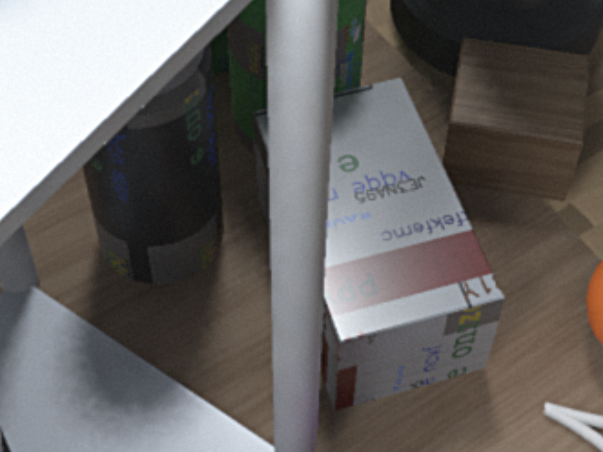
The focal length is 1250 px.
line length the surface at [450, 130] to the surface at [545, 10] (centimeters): 10.6
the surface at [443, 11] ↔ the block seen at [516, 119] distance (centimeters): 9.1
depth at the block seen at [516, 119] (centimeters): 59.8
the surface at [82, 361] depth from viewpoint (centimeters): 57.0
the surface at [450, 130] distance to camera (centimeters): 60.1
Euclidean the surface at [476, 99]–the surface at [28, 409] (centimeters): 25.5
